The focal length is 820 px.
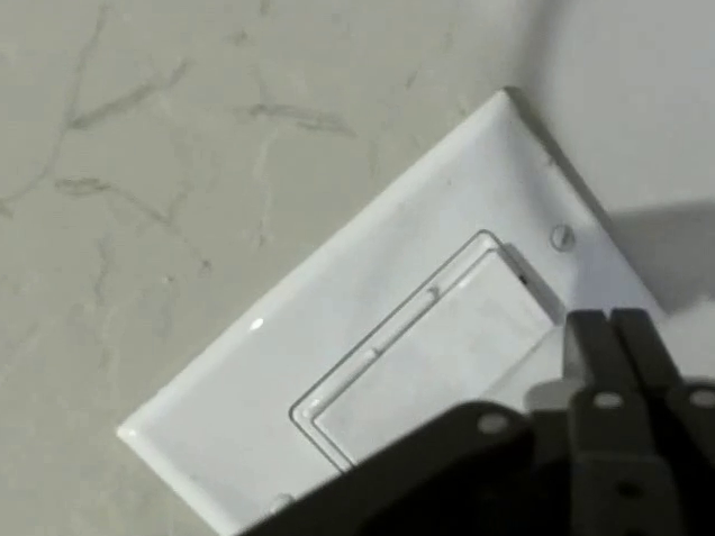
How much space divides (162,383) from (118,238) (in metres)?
0.04

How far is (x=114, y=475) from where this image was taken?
19.4 cm

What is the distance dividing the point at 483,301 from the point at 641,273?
53 mm

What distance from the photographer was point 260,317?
202 mm

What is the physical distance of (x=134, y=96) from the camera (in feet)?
0.62

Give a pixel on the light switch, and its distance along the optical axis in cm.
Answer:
(324, 315), 20.6 cm

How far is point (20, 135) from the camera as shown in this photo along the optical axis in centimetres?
18.2

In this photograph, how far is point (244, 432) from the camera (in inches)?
7.93

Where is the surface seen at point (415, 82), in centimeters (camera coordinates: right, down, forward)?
(1.5, -4.7, 20.9)

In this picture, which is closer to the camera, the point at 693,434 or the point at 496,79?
the point at 693,434

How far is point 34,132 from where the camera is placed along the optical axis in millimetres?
183

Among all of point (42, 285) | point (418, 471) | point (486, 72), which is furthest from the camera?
point (486, 72)

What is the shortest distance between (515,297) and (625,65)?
7.3cm

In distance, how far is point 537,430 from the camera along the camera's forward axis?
0.414 ft

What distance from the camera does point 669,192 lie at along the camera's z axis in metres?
0.23

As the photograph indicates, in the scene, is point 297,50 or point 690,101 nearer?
point 297,50

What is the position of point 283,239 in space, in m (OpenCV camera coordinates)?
(-0.017, -0.007, 0.202)

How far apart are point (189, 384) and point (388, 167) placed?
0.07 meters
